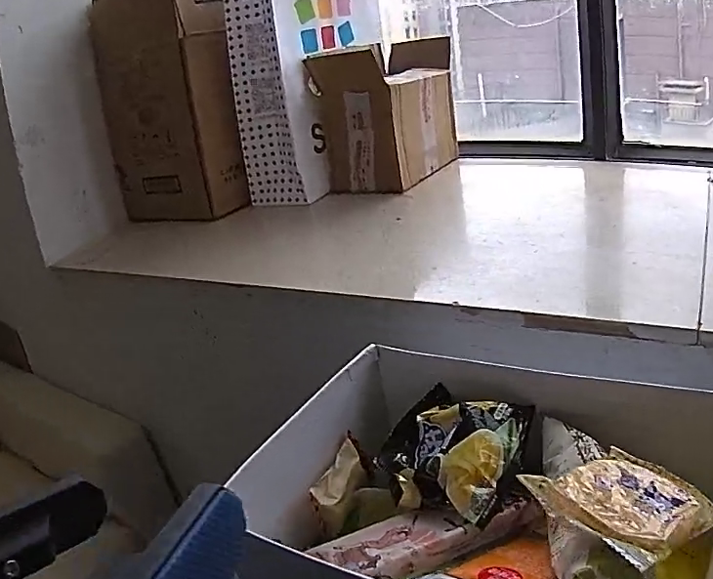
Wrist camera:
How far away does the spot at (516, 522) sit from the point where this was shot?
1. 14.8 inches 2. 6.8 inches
1
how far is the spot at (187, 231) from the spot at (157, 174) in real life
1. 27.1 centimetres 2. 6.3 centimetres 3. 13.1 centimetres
3
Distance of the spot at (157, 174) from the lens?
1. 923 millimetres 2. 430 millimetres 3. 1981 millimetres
1
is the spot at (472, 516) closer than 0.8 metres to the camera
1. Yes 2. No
1
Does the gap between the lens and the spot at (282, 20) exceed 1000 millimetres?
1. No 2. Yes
1
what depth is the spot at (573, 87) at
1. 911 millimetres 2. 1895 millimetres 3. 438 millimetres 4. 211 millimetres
1
